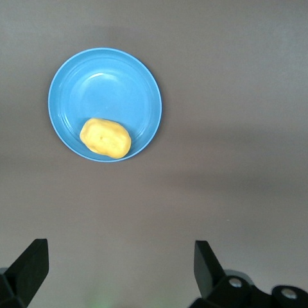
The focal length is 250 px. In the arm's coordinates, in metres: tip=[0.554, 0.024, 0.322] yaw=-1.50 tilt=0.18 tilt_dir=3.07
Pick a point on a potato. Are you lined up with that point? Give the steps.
Potato: at (104, 137)
Where the gripper would land: (136, 137)
Offset right in the image ≈ -0.052 m
Offset up in the image ≈ 0.010 m
Image right, in the arm's axes = (cos(yaw), sin(yaw)) = (cos(-1.50), sin(-1.50)) = (0.071, -0.997)
Image up, in the arm's axes = (-sin(yaw), cos(yaw)) = (0.997, 0.071)
Move = offset right * image right + offset up * image up = -0.052 * (0.071, -0.997) + 0.010 * (0.997, 0.071) = (0.006, 0.053) m
Goal = tip + move = (0.554, 0.024) + (0.006, 0.053) = (0.560, 0.077) m
Distance to move = sqrt(0.006^2 + 0.053^2) = 0.053 m
Lined up (within 0.02 m)? 0.053 >= 0.02, so no
